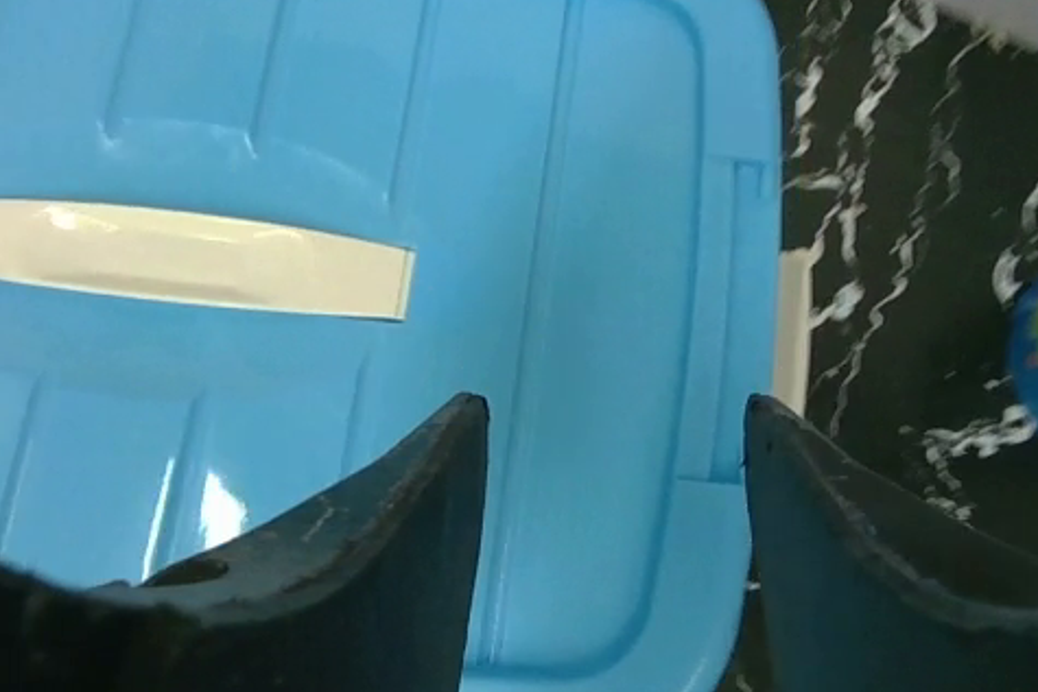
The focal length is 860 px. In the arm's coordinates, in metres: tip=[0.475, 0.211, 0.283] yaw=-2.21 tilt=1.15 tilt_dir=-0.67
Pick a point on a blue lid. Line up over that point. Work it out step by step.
Blue lid: at (525, 97)
Going straight down, the gripper lands at: (606, 468)
Offset right in the picture ≈ -0.025 m
Offset up in the picture ≈ 0.109 m
Picture right, in the arm's axes = (cos(yaw), sin(yaw)) = (cos(-2.21), sin(-2.21)) = (-0.597, -0.803)
Picture up, in the arm's axes = (-sin(yaw), cos(yaw)) = (0.803, -0.597)
Move = offset right × picture right + offset up × picture up = -0.025 × (-0.597, -0.803) + 0.109 × (0.803, -0.597) = (0.102, -0.045) m
New position = tip + move = (0.475, 0.211) + (0.102, -0.045) = (0.577, 0.166) m
Length of the move = √(0.102² + (-0.045)²) = 0.111 m
Lined up before moving (within 0.02 m)? 0.111 ≥ 0.02, so no
